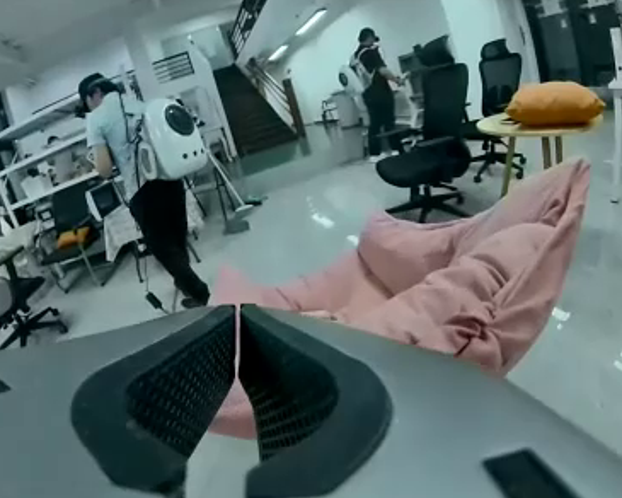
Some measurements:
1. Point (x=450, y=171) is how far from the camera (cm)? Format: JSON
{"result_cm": 146}
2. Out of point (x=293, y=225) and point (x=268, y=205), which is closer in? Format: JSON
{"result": "point (x=293, y=225)"}
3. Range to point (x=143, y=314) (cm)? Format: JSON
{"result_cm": 156}
